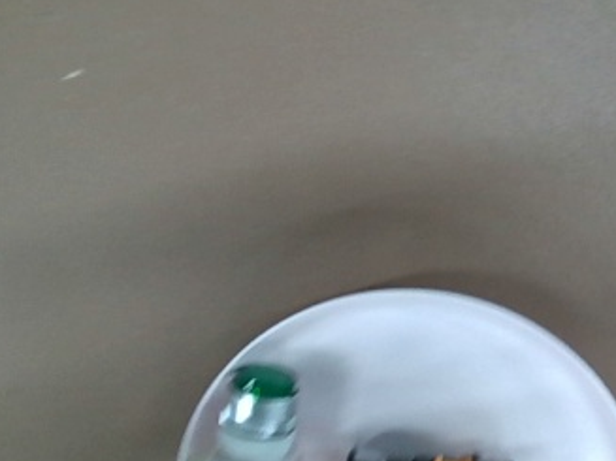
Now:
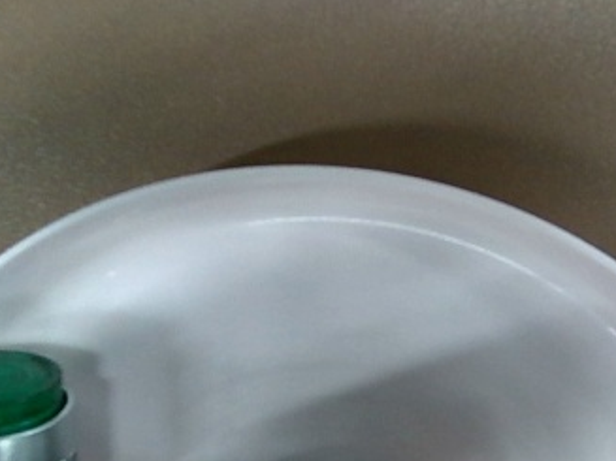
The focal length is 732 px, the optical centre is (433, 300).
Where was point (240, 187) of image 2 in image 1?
[391, 296]
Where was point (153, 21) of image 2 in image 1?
[353, 217]
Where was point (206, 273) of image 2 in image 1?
[365, 333]
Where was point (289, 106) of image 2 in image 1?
[411, 258]
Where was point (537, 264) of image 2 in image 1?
[523, 338]
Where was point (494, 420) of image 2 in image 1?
[498, 415]
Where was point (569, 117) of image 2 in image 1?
[541, 272]
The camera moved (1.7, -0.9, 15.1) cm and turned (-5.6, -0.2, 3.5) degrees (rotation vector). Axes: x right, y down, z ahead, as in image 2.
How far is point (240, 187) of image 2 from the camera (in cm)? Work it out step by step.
In image 1: (391, 296)
Lens distortion: small
Without the rotation = (391, 296) rotated by (5.6, 0.2, -3.5) degrees = (391, 227)
Shift in x = 391 - 240 = 151 px
Pixels from centre = 391 - 433 = -42 px
Depth = (focal length * move right - pixels from centre * move ahead) / shift = (732 * 1.7 - (-42) * 15.1) / 151 = (1244.4 - (-634.2)) / 151 = 1878.6 / 151 = 12.4 cm
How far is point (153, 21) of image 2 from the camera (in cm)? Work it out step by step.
In image 1: (353, 217)
Lens distortion: small
Without the rotation = (353, 217) rotated by (5.6, 0.2, -3.5) degrees = (347, 149)
Shift in x = 347 - 153 = 194 px
Pixels from centre = 347 - 433 = -86 px
Depth = (focal length * move right - pixels from centre * move ahead) / shift = (732 * 1.7 - (-86) * 15.1) / 194 = (1244.4 - (-1298.6)) / 194 = 2543 / 194 = 13.1 cm
